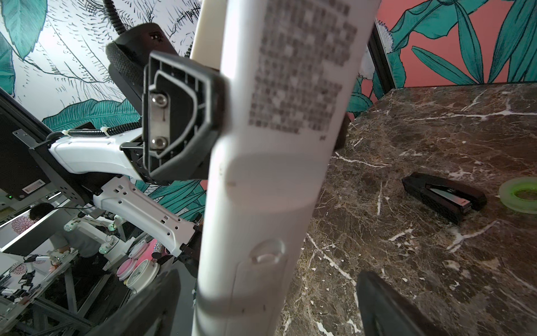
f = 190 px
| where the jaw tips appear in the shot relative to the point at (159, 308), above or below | Above. |
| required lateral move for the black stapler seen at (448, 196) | Right. |
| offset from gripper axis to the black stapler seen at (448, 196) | Right 28.6 cm, then down 7.3 cm. |
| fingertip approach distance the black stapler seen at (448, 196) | 18.1 cm. |
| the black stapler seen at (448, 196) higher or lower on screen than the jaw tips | Higher. |
